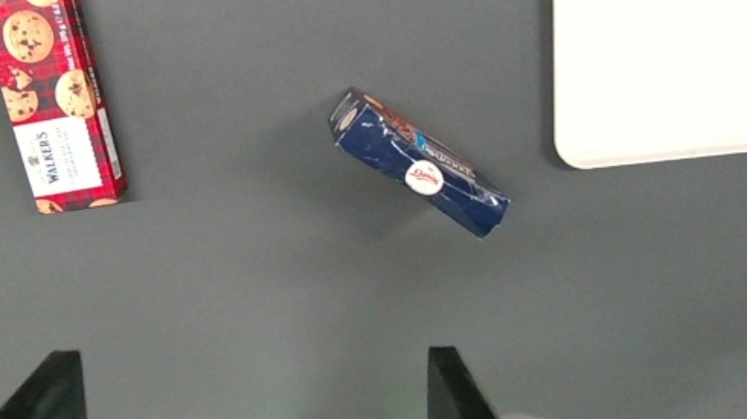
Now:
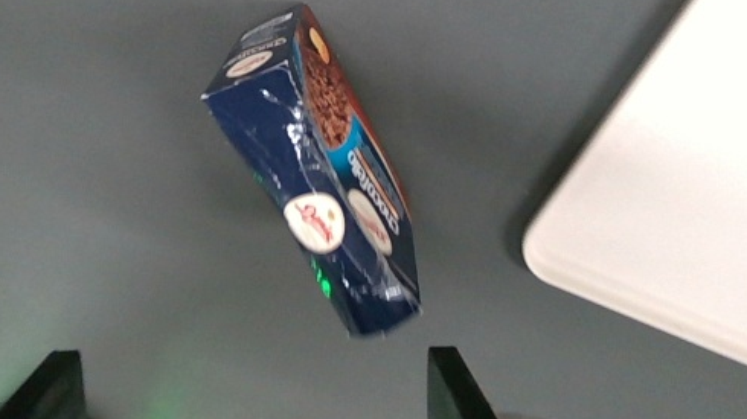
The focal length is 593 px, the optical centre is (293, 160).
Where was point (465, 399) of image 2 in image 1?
on the gripper
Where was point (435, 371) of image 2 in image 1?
on the gripper
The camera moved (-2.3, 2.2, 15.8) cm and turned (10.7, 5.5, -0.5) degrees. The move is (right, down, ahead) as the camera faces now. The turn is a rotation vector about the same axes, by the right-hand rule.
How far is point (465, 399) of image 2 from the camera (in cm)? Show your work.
In image 1: it moves with the camera, so can't triangulate
Estimated depth ≈ 11.9 cm
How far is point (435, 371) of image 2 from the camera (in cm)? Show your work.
In image 1: it moves with the camera, so can't triangulate
Estimated depth ≈ 13.6 cm
